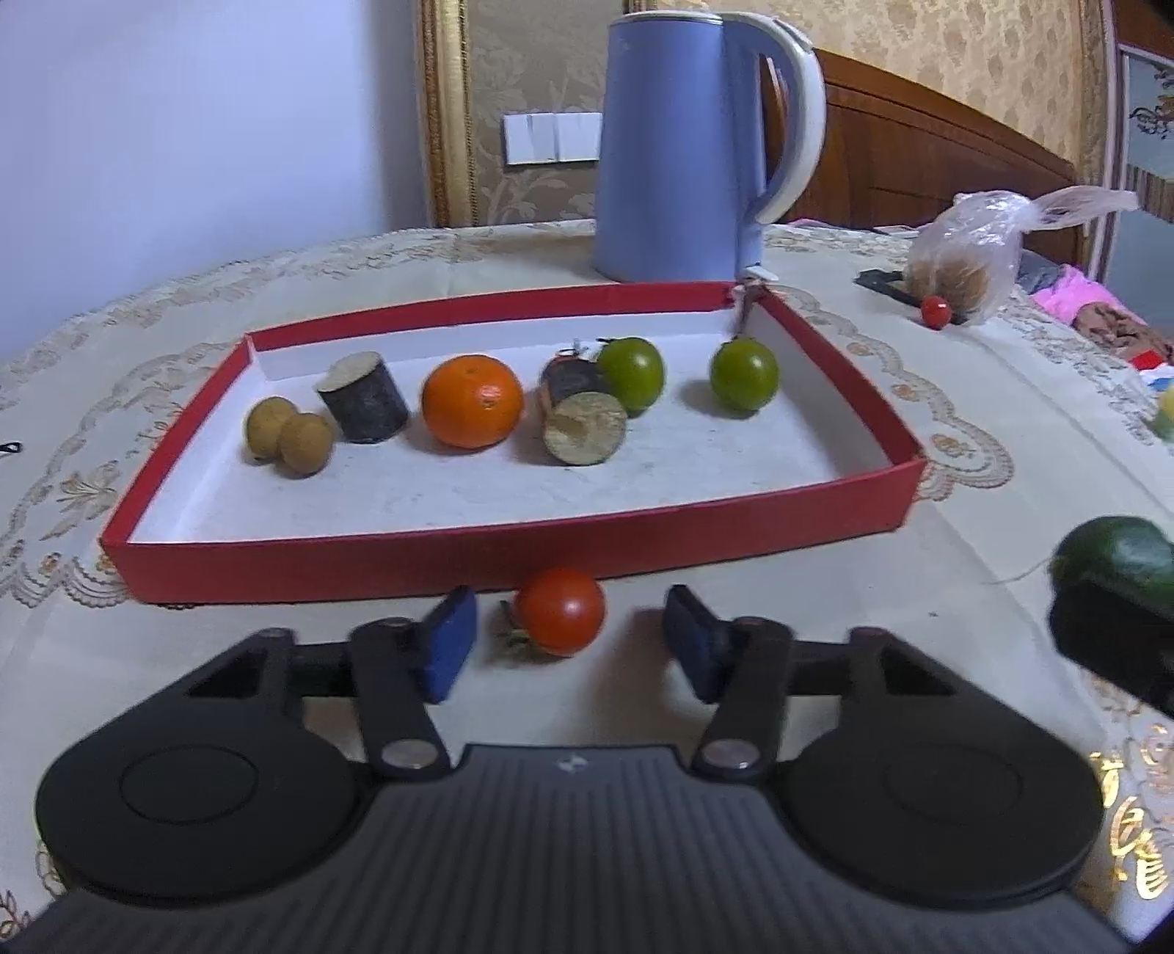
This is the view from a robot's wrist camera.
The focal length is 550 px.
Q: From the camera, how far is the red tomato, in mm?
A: I'd estimate 147 mm.
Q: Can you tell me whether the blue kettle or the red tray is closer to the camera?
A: The red tray, it seems.
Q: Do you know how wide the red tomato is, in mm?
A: The red tomato: about 26 mm.
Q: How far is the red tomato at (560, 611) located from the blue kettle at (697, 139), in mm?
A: The distance is about 355 mm.
